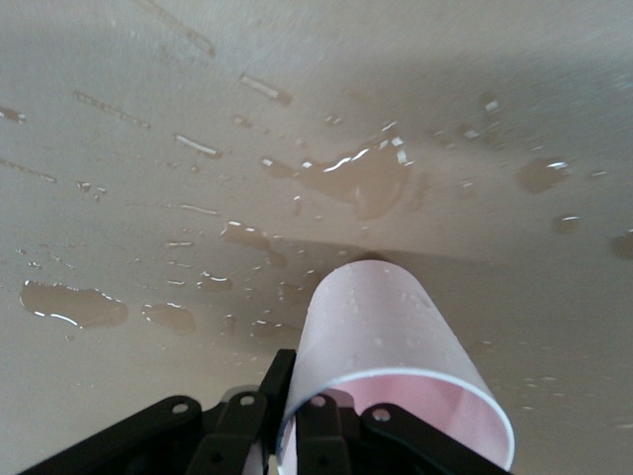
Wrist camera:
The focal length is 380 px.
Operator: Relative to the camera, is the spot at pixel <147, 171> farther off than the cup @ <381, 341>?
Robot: yes
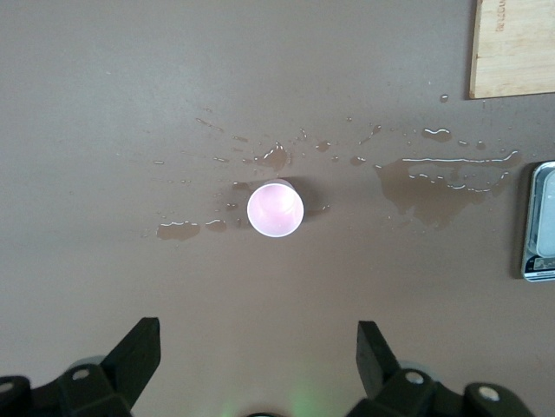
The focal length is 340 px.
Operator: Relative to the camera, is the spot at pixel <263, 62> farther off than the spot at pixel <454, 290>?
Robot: no
